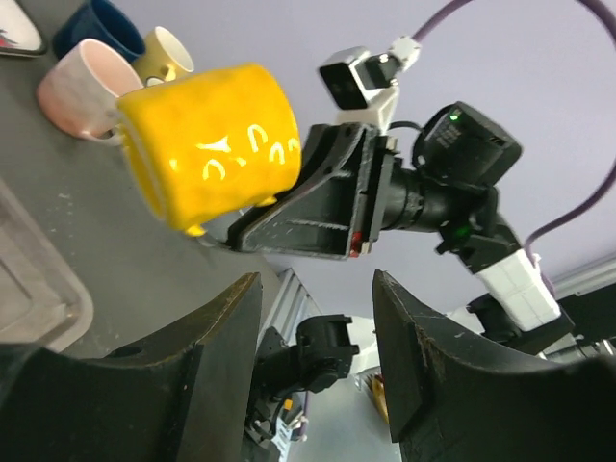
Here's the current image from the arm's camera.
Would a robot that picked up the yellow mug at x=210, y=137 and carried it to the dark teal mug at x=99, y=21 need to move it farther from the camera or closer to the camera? farther
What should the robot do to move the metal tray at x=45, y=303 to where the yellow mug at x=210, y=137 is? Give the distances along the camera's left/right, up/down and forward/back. 188 millimeters to the right, 115 millimeters up, 139 millimeters back
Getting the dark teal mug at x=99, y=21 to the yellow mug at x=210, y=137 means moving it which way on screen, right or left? right
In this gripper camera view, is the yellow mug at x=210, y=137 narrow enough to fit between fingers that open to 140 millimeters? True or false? true
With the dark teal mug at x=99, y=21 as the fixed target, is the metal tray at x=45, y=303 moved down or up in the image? up
